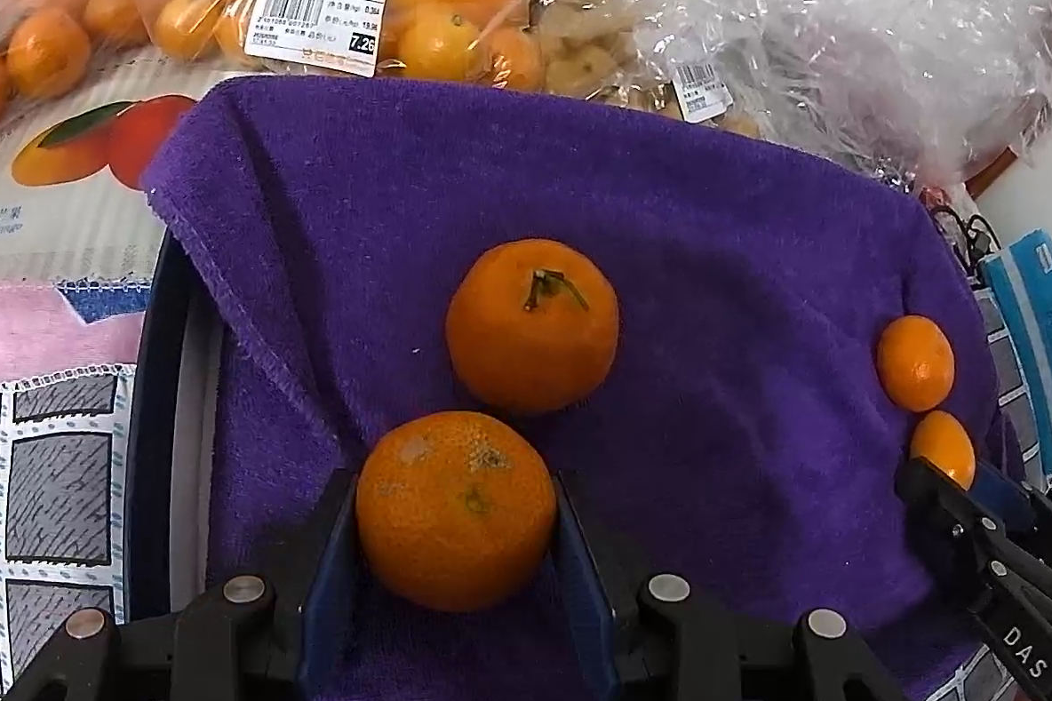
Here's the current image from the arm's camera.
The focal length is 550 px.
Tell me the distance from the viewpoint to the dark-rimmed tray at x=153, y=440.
10.1 centimetres

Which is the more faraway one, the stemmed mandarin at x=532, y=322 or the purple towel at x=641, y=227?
The purple towel

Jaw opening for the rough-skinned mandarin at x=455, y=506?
3.9 centimetres

